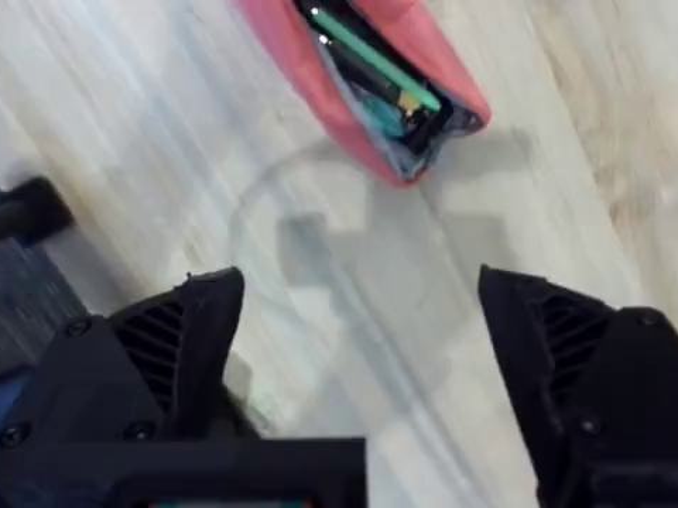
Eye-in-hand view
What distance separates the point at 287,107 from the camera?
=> 16.5 inches
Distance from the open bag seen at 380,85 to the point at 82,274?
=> 12.0 inches
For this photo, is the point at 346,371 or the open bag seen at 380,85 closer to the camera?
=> the open bag seen at 380,85
